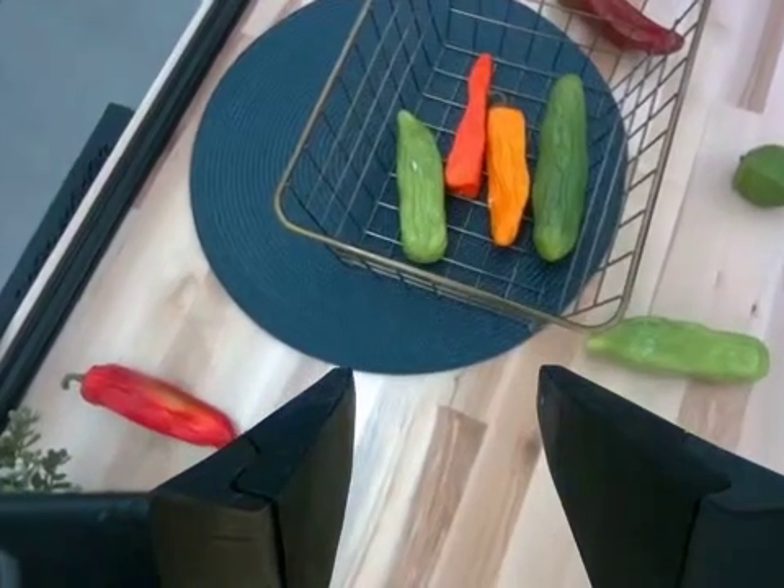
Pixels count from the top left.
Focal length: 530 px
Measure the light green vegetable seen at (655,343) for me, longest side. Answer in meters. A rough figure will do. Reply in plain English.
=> The overall length of the light green vegetable seen at (655,343) works out to 0.12 m.
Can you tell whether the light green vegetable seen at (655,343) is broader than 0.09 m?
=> no
